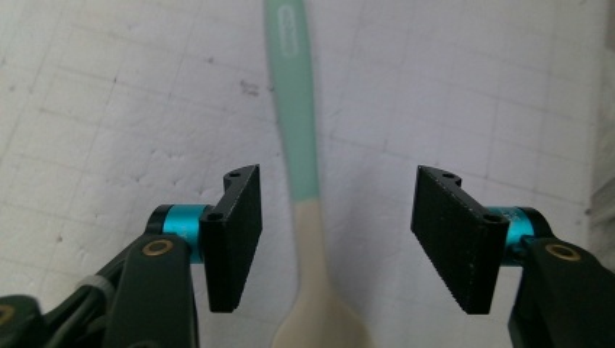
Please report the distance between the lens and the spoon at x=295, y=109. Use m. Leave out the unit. 0.135
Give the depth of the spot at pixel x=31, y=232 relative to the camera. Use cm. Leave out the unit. 11.7
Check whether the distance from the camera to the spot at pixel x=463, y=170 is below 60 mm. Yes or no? No
